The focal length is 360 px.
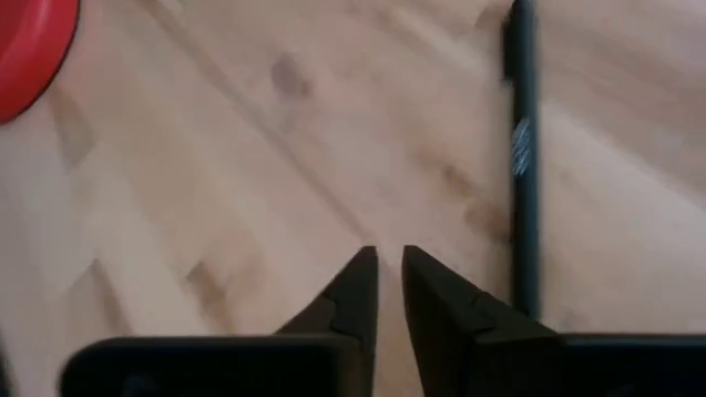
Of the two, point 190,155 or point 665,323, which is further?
point 190,155

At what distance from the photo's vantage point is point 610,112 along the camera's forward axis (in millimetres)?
131

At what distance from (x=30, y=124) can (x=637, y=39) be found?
37.8 centimetres

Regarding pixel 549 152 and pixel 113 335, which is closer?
pixel 549 152

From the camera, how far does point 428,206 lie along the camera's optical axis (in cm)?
14.9

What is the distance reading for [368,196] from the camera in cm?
15.9

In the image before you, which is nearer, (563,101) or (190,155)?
(563,101)

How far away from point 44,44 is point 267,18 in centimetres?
18.3

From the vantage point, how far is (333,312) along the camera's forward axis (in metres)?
0.065

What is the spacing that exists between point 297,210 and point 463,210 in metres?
0.076

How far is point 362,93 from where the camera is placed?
0.172m

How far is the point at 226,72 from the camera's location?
0.209 m

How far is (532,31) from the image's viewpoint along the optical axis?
148 millimetres

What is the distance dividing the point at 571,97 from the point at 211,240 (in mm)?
176

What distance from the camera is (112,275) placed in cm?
20.5

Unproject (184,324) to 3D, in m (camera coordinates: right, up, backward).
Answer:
(-0.084, -0.062, -0.179)

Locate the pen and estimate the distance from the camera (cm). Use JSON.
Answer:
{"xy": [519, 154], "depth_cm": 13.8}

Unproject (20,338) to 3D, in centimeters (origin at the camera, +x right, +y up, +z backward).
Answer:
(-20.2, -8.5, -22.1)
